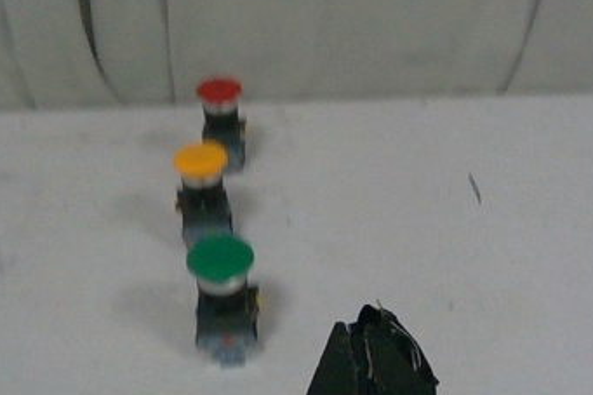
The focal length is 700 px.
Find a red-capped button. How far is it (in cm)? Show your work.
Position in the image: (223, 89)
Edges: (197, 90), (240, 90)
Apparent size = 240 - 197 = 43 px
Real size ≈ 3.6 cm
Depth = focal length × real size / apparent size = 700 × 3.6 / 43 = 58.6 cm
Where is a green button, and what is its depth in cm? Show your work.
Position in the image: (219, 258)
Edges: (186, 259), (253, 259)
Apparent size = 253 - 186 = 67 px
Real size ≈ 3.8 cm
Depth = focal length × real size / apparent size = 700 × 3.8 / 67 = 39.7 cm
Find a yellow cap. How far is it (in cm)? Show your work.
Position in the image: (204, 159)
Edges: (174, 160), (226, 160)
Apparent size = 226 - 174 = 52 px
Real size ≈ 3.6 cm
Depth = focal length × real size / apparent size = 700 × 3.6 / 52 = 48.5 cm
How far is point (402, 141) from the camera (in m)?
0.636
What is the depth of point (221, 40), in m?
0.650
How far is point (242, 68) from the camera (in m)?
0.673
